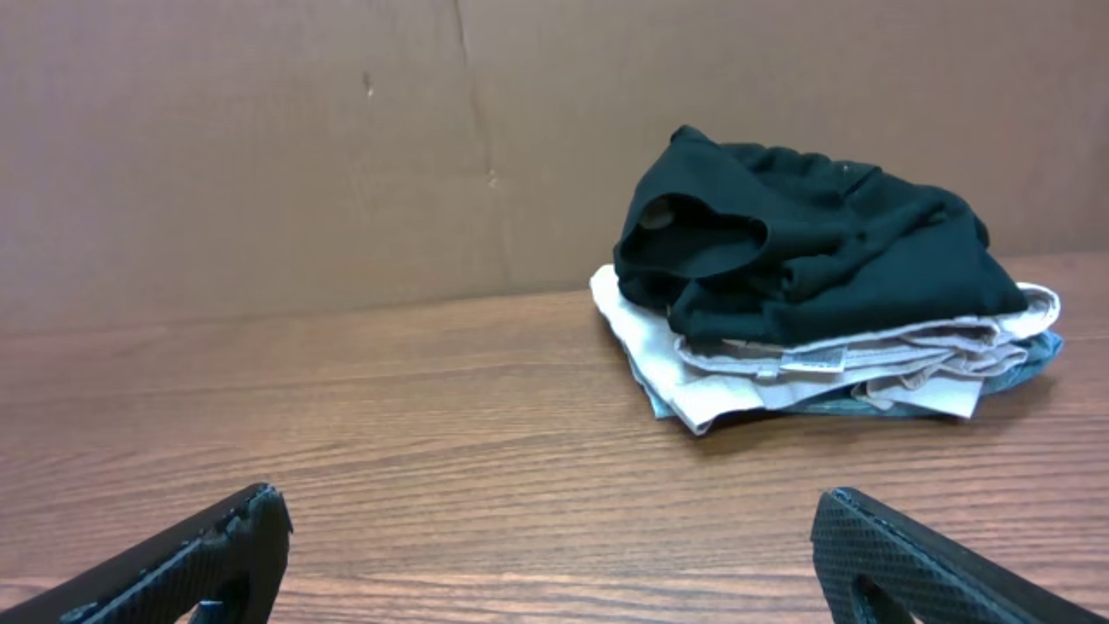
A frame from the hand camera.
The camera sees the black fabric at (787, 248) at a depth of 339 mm.
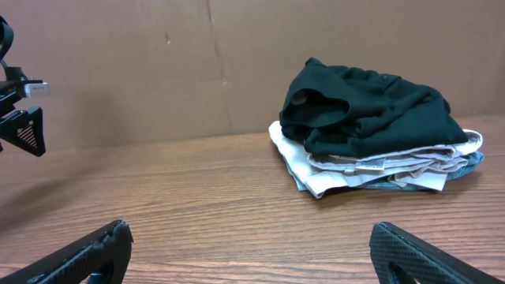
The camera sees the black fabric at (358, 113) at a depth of 339 mm.
